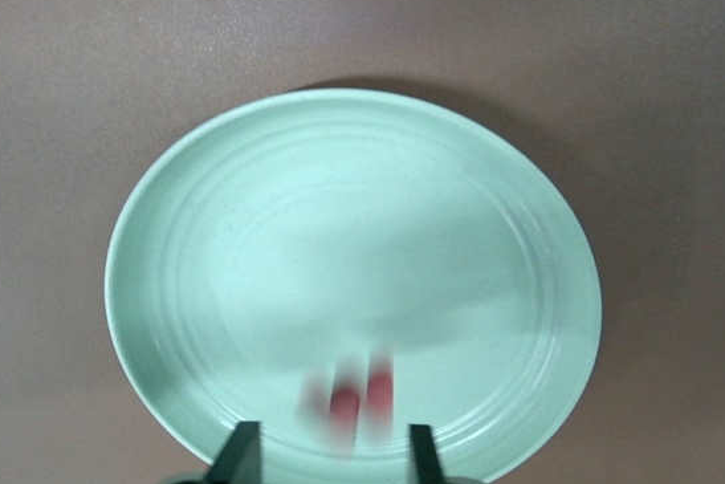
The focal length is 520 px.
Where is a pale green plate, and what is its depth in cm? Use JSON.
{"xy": [335, 214], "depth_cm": 20.6}
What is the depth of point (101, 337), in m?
0.25
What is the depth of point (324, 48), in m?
0.18
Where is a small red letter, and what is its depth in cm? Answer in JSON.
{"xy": [355, 399], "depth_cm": 24.5}
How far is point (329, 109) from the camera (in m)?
0.18
